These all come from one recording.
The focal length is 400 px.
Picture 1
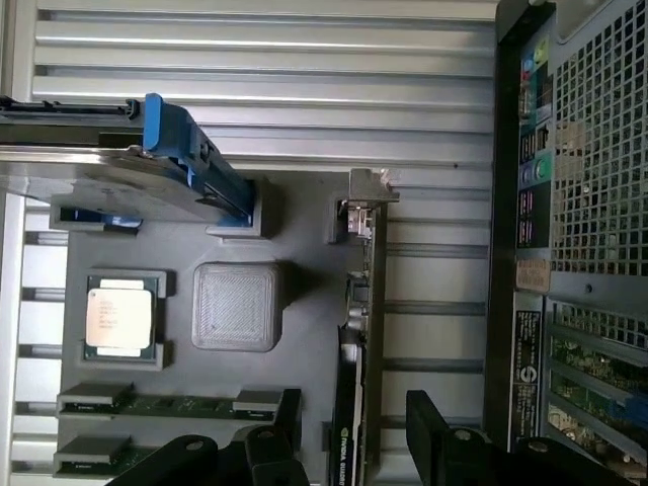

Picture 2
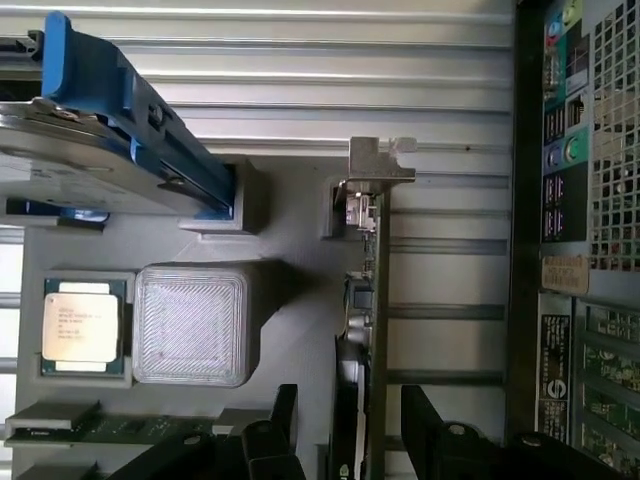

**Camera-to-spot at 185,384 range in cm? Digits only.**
9.2

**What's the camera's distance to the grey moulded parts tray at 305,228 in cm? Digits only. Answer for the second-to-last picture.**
27.0

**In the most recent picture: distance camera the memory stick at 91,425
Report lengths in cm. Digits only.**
21.6

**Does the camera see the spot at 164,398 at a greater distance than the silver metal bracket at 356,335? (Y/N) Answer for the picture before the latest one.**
Y.

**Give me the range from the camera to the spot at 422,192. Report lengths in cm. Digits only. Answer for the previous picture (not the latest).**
27.6

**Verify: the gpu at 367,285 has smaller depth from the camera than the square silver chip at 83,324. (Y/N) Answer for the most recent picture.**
Y.

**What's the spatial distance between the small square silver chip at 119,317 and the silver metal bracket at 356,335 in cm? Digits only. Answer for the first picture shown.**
15.8

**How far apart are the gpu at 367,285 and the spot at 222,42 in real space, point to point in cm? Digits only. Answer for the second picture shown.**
18.1

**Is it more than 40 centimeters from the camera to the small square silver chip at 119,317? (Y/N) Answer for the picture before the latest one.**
N.

